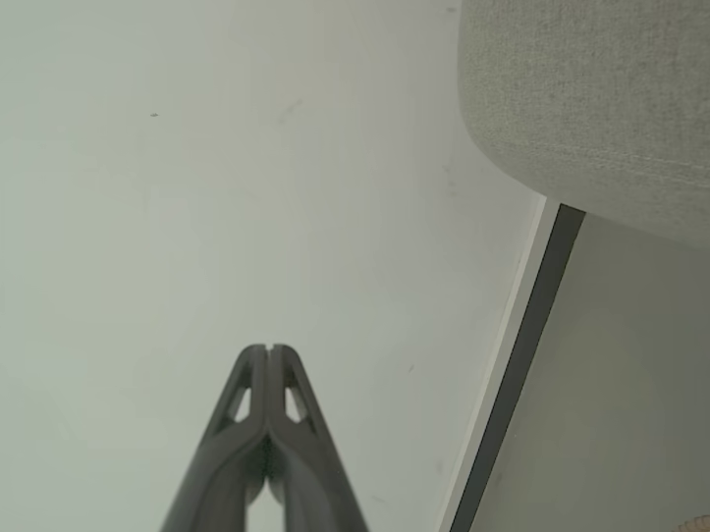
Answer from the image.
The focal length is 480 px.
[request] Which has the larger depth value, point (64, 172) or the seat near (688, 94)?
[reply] point (64, 172)
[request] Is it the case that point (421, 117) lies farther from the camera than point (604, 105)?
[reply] Yep
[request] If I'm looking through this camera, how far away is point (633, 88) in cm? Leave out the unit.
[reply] 22.6
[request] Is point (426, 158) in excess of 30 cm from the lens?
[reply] Yep
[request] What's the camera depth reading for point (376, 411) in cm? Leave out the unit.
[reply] 76.1
